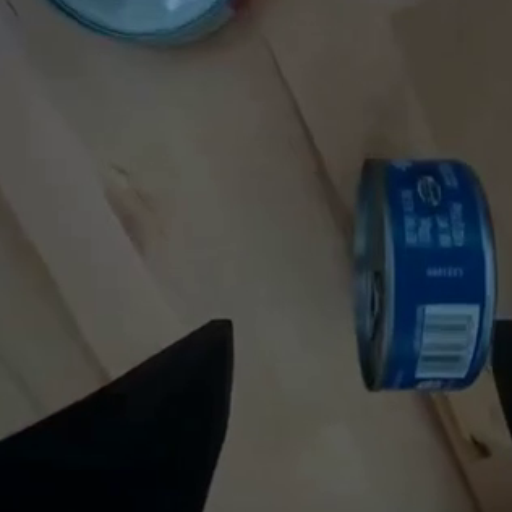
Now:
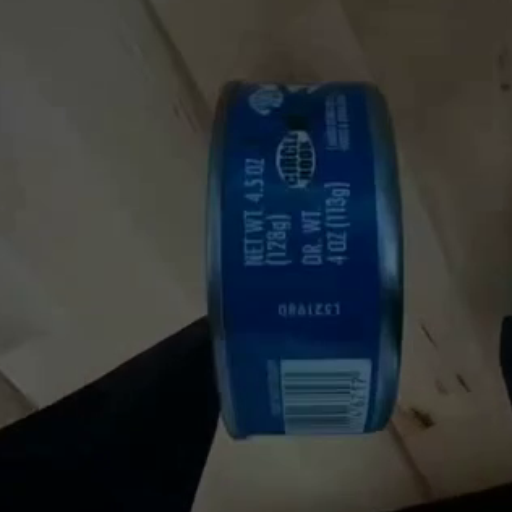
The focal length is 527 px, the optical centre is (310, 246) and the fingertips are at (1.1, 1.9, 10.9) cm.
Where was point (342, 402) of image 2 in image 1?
[459, 340]
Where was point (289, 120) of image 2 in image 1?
[420, 172]
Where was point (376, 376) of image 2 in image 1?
[482, 322]
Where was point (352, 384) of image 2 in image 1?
[467, 325]
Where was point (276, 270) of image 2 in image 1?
[424, 250]
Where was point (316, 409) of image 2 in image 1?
[442, 345]
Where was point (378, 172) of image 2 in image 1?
[477, 199]
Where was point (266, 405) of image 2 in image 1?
[411, 343]
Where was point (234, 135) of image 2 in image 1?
[390, 179]
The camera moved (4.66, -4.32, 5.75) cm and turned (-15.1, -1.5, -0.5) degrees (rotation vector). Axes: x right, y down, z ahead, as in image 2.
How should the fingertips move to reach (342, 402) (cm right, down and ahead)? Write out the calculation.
In image 1: (459, 340)
Lens distortion: small
With the camera's turn undone = (459, 340) rotated by (15.1, 1.5, 0.5) degrees = (472, 202)
Shift in y = 202 - 402 = -200 px
Pixels from centre = 202 - 246 = -44 px
Depth = (focal length * move down - pixels from centre * move ahead) / shift = (527 * (-4.32) - (-44) * 5.75) / (-200) = (-2276.64 - (-253)) / (-200) = -2023.64 / (-200) = 10.1 cm
Right of the camera = (x - centre x) * depth / focal length = (342 - 310) * 10.1 / 527 = 0.6 cm
Down from the camera = (y - centre y) * depth / focal length = (402 - 246) * 10.1 / 527 = 3.0 cm
Offset = (right, down, depth) - fingertips = (0.6, 3.0, 10.1) - (1.1, 1.9, 10.9) = (-0.5, 1.1, -0.8) cm
Is that point where the fingertips would close? yes
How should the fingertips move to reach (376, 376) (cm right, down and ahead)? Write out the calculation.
In image 1: (482, 322)
Lens distortion: small
With the camera's turn undone = (482, 322) rotated by (15.1, 1.5, 0.5) degrees = (497, 184)
Shift in y = 184 - 376 = -192 px
Pixels from centre = 184 - 246 = -62 px
Depth = (focal length * move down - pixels from centre * move ahead) / shift = (527 * (-4.32) - (-62) * 5.75) / (-192) = (-2276.64 - (-356.5)) / (-192) = -1920.14 / (-192) = 10.0 cm
Right of the camera = (x - centre x) * depth / focal length = (376 - 310) * 10.0 / 527 = 1.3 cm
Down from the camera = (y - centre y) * depth / focal length = (376 - 246) * 10.0 / 527 = 2.5 cm
Offset = (right, down, depth) - fingertips = (1.3, 2.5, 10.0) - (1.1, 1.9, 10.9) = (0.2, 0.6, -0.9) cm
Is that point where the fingertips would close? yes
